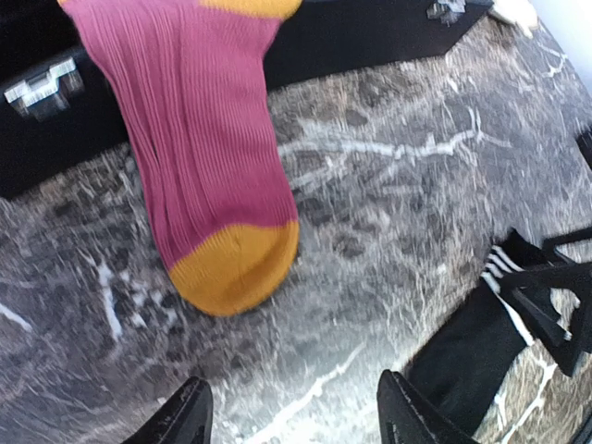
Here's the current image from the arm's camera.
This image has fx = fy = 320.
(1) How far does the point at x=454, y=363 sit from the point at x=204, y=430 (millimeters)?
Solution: 165 millimeters
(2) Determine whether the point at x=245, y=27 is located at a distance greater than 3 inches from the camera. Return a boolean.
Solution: true
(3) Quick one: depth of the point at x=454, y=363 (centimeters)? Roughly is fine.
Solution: 17 centimeters
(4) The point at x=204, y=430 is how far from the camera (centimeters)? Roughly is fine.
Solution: 8 centimeters
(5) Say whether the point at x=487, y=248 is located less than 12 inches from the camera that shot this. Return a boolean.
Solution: true
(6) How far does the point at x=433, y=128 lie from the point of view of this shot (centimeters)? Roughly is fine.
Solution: 21 centimeters
